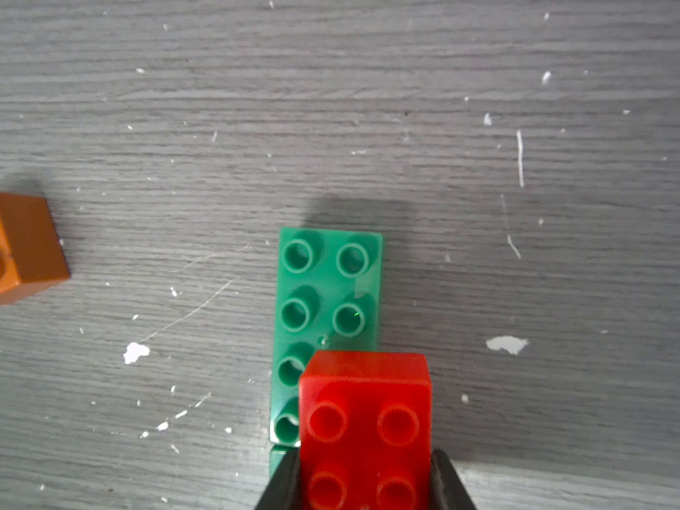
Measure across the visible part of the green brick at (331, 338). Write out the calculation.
Physical size ≈ 2.9 cm
Edges: (274, 335), (377, 341)
Size in the image = sqrt((377 - 274)^2 + (341 - 335)^2) = 103 px
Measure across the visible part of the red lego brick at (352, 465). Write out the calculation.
Physical size ≈ 3.0 cm
Edges: (301, 465), (429, 465)
Size in the image = 429 - 301 = 128 px
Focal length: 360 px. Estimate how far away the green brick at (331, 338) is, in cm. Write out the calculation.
Depth = focal length * physical size / size in the image = 360 * 2.9 / 103 = 10.1 cm
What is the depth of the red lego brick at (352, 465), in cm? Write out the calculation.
Depth = focal length * physical size / size in the image = 360 * 3.0 / 128 = 8.4 cm
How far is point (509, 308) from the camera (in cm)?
11.1
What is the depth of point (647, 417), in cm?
10.8
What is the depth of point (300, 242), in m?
0.10
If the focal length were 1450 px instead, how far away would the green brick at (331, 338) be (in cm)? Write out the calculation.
Depth = focal length * physical size / size in the image = 1450 * 2.9 / 103 = 40.8 cm
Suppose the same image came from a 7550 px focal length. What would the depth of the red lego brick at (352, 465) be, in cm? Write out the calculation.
Depth = focal length * physical size / size in the image = 7550 * 3.0 / 128 = 177.0 cm
